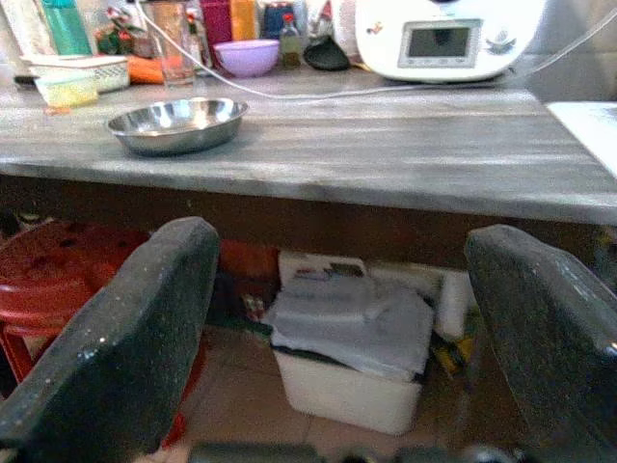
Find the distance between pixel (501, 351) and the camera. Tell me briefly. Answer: Looks like 8.6 centimetres.
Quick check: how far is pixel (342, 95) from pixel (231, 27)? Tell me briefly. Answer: That's roughly 43.7 centimetres.
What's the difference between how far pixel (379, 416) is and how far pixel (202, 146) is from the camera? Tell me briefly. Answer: Approximately 41.9 centimetres.
